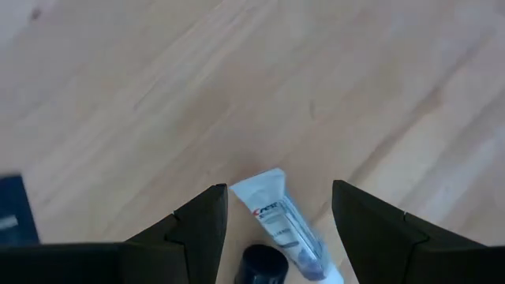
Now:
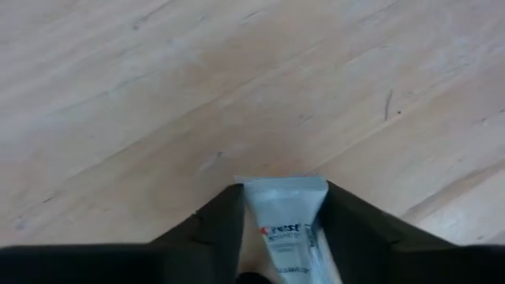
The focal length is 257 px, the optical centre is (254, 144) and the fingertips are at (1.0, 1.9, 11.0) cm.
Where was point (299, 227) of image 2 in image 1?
[276, 204]
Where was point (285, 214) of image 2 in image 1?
[265, 198]
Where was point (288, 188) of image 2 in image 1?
[260, 182]
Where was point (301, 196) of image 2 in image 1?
[270, 184]
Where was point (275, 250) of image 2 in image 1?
[266, 223]
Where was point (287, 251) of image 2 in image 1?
[274, 221]
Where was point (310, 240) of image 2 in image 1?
[285, 209]
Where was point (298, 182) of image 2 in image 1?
[266, 177]
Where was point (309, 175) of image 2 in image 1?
[271, 168]
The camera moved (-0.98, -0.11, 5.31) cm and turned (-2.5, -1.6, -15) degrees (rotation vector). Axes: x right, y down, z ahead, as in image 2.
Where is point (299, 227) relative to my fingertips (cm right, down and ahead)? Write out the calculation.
Same point in image 1: (276, 204)
Lens distortion: small
Corrected for the turn = (276, 204) rotated by (2.5, 1.6, 15) degrees = (268, 197)
Shift in x = 268 − 299 = -31 px
Pixels from centre = 268 − 254 = 14 px
Depth = (focal length × move right − pixels from centre × move ahead) ÷ shift = (257 × (-0.98) − 14 × 5.31) ÷ (-31) = (-251.86 − 74.34) ÷ (-31) = -326.2 ÷ (-31) = 10.5 cm
Right of the camera = (x − centre x) × depth ÷ focal length = (299 − 254) × 10.5 ÷ 257 = 1.8 cm
Down from the camera = (y − centre y) × depth ÷ focal length = (227 − 144) × 10.5 ÷ 257 = 3.4 cm
From the fingertips = (right, down, depth) − fingertips = (1.8, 3.4, 10.5) − (1.0, 1.9, 11.0) = (0.8, 1.5, -0.5) cm
Would the fingertips close on that exact spot? maybe
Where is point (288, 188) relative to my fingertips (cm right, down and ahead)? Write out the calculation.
Same point in image 1: (260, 182)
Lens distortion: small
Corrected for the turn = (260, 182) rotated by (2.5, 1.6, 15) degrees = (259, 172)
Shift in x = 259 − 288 = -29 px
Pixels from centre = 259 − 254 = 5 px
Depth = (focal length × move right − pixels from centre × move ahead) ÷ shift = (257 × (-0.98) − 5 × 5.31) ÷ (-29) = (-251.86 − 26.55) ÷ (-29) = -278.41 ÷ (-29) = 9.6 cm
Right of the camera = (x − centre x) × depth ÷ focal length = (288 − 254) × 9.6 ÷ 257 = 1.3 cm
Down from the camera = (y − centre y) × depth ÷ focal length = (188 − 144) × 9.6 ÷ 257 = 1.6 cm
From the fingertips = (right, down, depth) − fingertips = (1.3, 1.6, 9.6) − (1.0, 1.9, 11.0) = (0.3, -0.3, -1.4) cm
Would the fingertips close on that exact spot? yes
